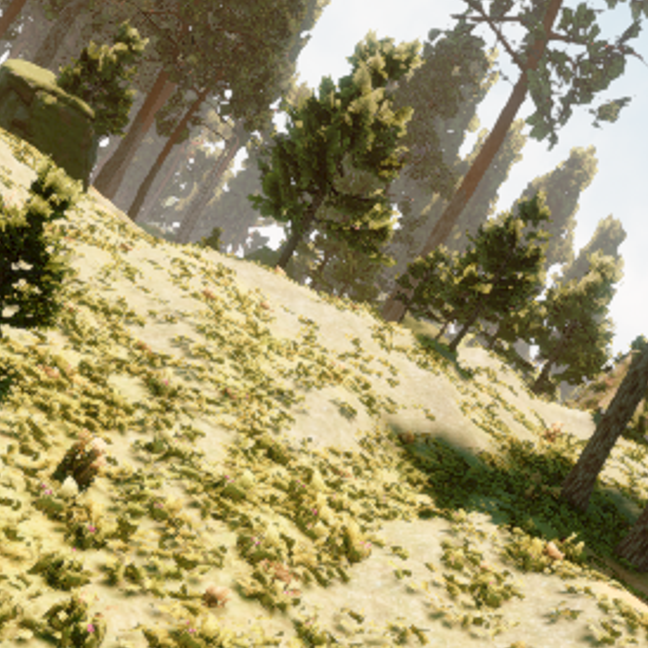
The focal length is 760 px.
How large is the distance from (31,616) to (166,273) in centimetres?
1372

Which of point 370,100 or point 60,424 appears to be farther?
point 370,100

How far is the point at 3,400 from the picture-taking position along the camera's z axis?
40.6 ft

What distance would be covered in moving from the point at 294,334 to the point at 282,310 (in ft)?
4.79

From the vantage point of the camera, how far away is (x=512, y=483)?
18.1 meters

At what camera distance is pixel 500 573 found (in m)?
12.3

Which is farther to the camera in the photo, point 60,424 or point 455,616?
point 60,424

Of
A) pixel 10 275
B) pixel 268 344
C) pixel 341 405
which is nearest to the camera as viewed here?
pixel 10 275

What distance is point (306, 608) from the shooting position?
10.4 m

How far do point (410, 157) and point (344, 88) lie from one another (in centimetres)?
3872

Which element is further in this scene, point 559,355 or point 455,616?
point 559,355

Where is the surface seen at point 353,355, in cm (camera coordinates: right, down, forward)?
(93, 99, 2124)

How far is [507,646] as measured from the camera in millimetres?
10342

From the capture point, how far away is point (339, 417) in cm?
1697

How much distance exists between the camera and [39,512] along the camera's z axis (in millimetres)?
10517

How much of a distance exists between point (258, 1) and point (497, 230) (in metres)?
33.0

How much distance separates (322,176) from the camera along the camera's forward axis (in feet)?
93.3

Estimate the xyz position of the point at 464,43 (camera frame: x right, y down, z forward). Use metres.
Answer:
(12.22, -22.97, 65.92)

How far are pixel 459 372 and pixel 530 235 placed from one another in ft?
18.2

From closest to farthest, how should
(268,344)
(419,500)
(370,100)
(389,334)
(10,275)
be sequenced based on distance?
(10,275) → (419,500) → (268,344) → (389,334) → (370,100)

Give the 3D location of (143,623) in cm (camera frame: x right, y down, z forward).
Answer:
(-218, 370, 918)

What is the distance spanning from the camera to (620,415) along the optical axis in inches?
727

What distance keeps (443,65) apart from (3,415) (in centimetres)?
6344
